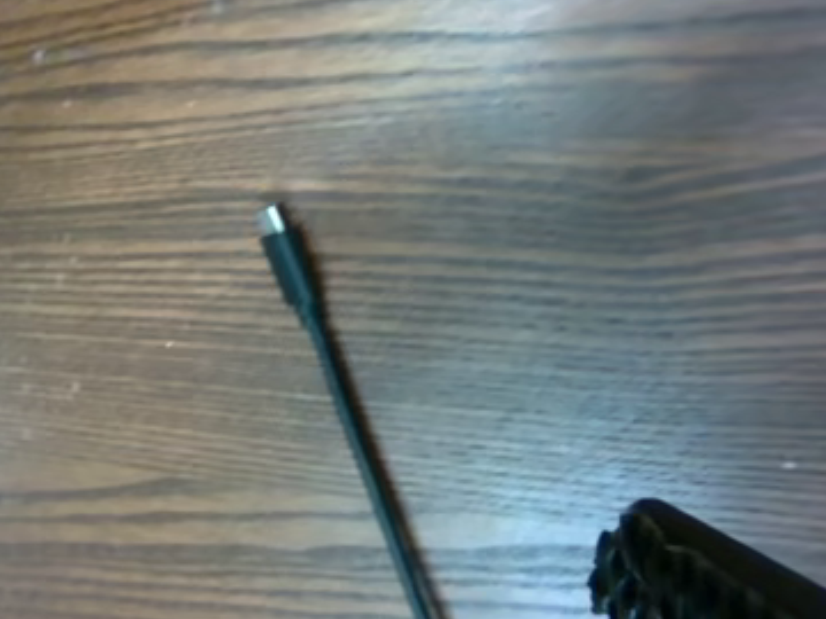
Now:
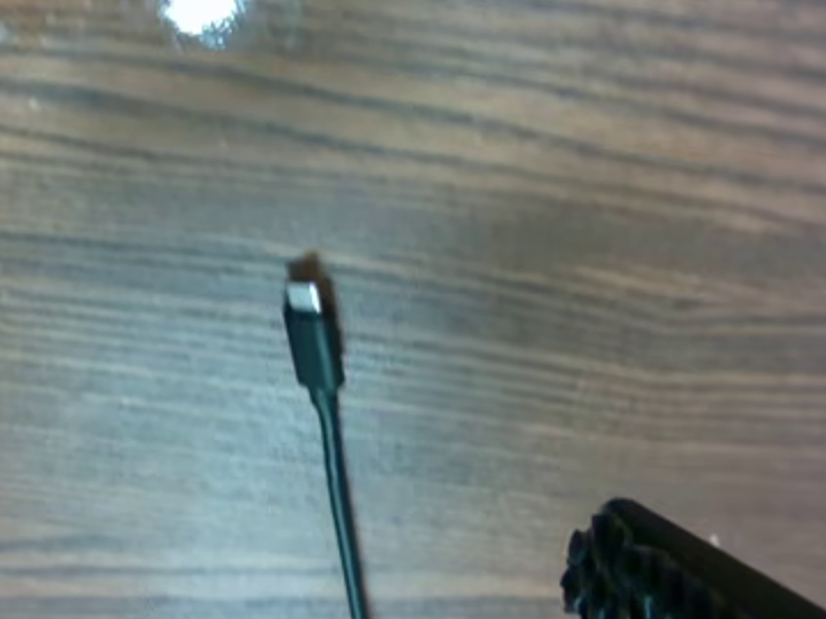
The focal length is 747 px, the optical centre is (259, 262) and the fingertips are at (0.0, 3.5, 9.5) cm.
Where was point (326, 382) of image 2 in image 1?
[303, 299]
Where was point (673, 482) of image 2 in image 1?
[704, 390]
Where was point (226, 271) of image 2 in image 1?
[217, 213]
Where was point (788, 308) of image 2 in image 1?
[760, 158]
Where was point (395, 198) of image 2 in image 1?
[329, 120]
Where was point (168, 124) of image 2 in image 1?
[152, 97]
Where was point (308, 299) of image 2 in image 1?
[271, 222]
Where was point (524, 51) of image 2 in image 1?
out of view
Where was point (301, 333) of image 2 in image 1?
[276, 258]
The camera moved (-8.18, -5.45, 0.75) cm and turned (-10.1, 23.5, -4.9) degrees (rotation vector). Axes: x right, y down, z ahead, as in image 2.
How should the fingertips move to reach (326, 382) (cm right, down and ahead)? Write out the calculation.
Same point in image 1: (303, 299)
Lens distortion: small
Corrected for the turn = (303, 299) rotated by (10.1, -23.5, 4.9) degrees = (-14, 153)
Shift in x = -14 - 326 = -340 px
Pixels from centre = -14 - 259 = -273 px
Depth = (focal length * move right - pixels from centre * move ahead) / shift = (747 * (-8.18) - (-273) * 0.75) / (-340) = (-6110.46 - (-204.75)) / (-340) = -5905.71 / (-340) = 17.4 cm
Right of the camera = (x - centre x) * depth / focal length = (326 - 259) * 17.4 / 747 = 1.6 cm
Down from the camera = (y - centre y) * depth / focal length = (382 - 262) * 17.4 / 747 = 2.8 cm
From the fingertips = (right, down, depth) - fingertips = (1.6, 2.8, 17.4) - (0.0, 3.5, 9.5) = (1.6, -0.7, 7.9) cm
Between the fingers? no
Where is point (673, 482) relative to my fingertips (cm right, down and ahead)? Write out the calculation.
Same point in image 1: (704, 390)
Lens distortion: small
Corrected for the turn = (704, 390) rotated by (10.1, -23.5, 4.9) degrees = (345, 268)
Shift in x = 345 - 673 = -328 px
Pixels from centre = 345 - 259 = 86 px
Depth = (focal length * move right - pixels from centre * move ahead) / shift = (747 * (-8.18) - 86 * 0.75) / (-328) = (-6110.46 - 64.5) / (-328) = -6174.96 / (-328) = 18.8 cm
Right of the camera = (x - centre x) * depth / focal length = (673 - 259) * 18.8 / 747 = 10.4 cm
Down from the camera = (y - centre y) * depth / focal length = (482 - 262) * 18.8 / 747 = 5.5 cm
From the fingertips = (right, down, depth) - fingertips = (10.4, 5.5, 18.8) - (0.0, 3.5, 9.5) = (10.4, 2.0, 9.3) cm
Between the fingers? no
